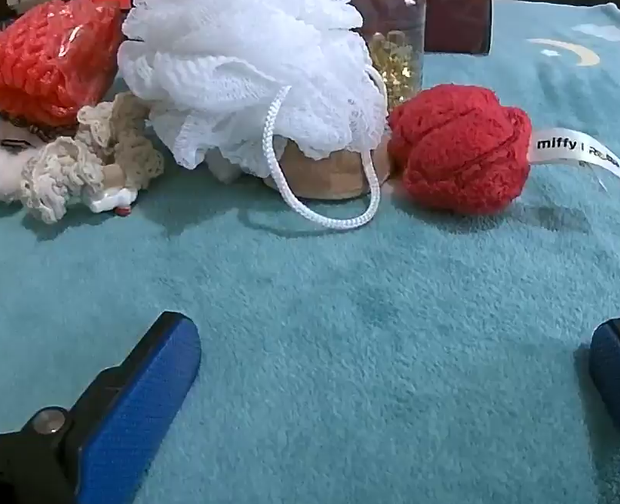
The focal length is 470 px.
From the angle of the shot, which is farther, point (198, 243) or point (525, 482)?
point (198, 243)

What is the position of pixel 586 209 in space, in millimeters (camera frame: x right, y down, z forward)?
(96, -13, 146)

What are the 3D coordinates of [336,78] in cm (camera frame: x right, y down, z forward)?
(0.7, -5.4, 14.2)

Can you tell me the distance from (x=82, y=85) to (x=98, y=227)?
0.066 metres

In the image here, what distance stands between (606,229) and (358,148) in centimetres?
8.9

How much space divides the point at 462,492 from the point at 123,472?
0.211ft

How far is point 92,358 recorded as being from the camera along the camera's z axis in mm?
116

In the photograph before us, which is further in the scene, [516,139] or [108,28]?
[108,28]

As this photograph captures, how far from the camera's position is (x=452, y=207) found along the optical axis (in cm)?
14.2

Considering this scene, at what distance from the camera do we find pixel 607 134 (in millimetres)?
187

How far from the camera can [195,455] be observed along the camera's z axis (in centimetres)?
9.5

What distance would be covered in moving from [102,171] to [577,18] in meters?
0.460

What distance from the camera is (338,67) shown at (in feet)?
0.471

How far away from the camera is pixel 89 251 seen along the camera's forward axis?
150mm

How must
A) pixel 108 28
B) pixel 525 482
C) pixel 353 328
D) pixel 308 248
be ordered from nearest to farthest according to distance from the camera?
1. pixel 525 482
2. pixel 353 328
3. pixel 308 248
4. pixel 108 28

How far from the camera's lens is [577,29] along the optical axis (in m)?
0.344

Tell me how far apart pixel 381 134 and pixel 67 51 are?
0.136 meters

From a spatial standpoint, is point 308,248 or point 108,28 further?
point 108,28

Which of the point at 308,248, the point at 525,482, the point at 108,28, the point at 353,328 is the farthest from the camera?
the point at 108,28

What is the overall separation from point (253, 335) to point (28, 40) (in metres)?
0.155

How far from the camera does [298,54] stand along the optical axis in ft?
0.426

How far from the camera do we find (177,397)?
4.01 inches

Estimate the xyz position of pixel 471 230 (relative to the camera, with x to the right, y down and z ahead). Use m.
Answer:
(0.051, -0.006, 0.144)
